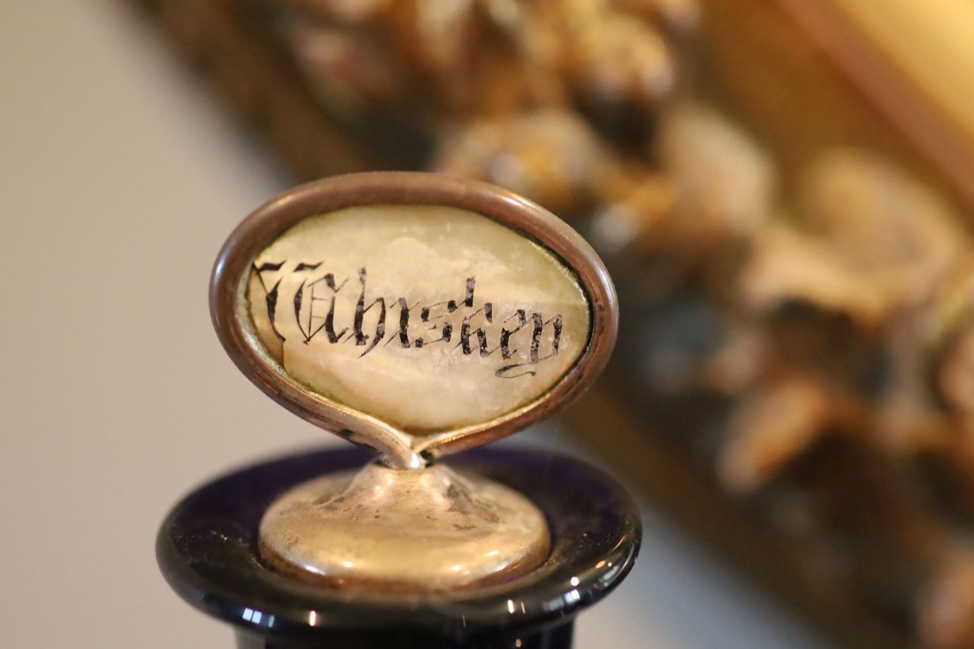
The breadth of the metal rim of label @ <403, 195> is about 3.3 cm.
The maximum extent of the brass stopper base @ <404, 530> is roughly 2.3 cm.
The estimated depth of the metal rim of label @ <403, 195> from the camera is 8.6 cm.
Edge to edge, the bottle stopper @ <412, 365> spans 3.4 cm.
